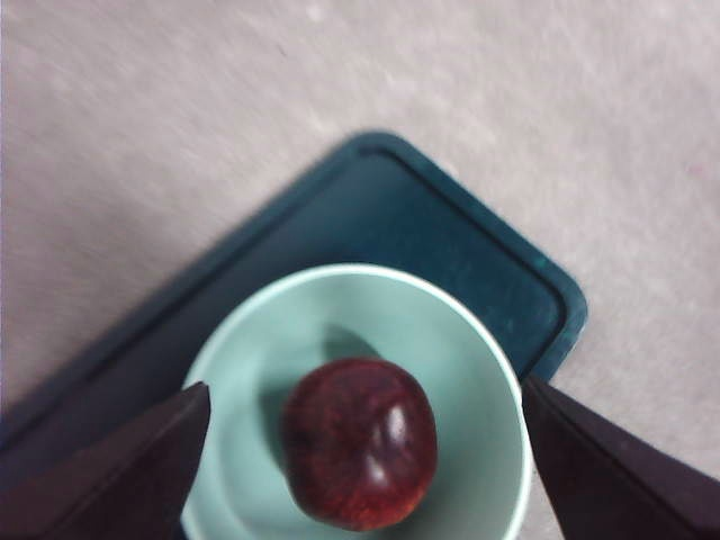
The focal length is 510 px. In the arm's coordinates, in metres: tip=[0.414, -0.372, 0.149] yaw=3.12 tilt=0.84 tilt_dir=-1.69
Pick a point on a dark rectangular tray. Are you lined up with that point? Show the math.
Dark rectangular tray: at (429, 235)
Spot straight below the gripper: (354, 434)
Gap right in the picture ≈ 0.044 m
Gap up in the picture ≈ 0.113 m
Picture right, in the arm's axes = (cos(yaw), sin(yaw)) = (cos(3.12), sin(3.12)) = (-1.000, 0.022)
Picture up, in the arm's axes = (-sin(yaw), cos(yaw)) = (-0.022, -1.000)
Move = gap right × picture right + gap up × picture up = 0.044 × (-1.000, 0.022) + 0.113 × (-0.022, -1.000) = (-0.046, -0.112) m
Target = tip + move = (0.414, -0.372) + (-0.046, -0.112) = (0.368, -0.484) m
Distance to move = √((-0.046)² + (-0.112)²) = 0.121 m
Lined up (within 0.02 m)? 0.121 ≥ 0.02, so no
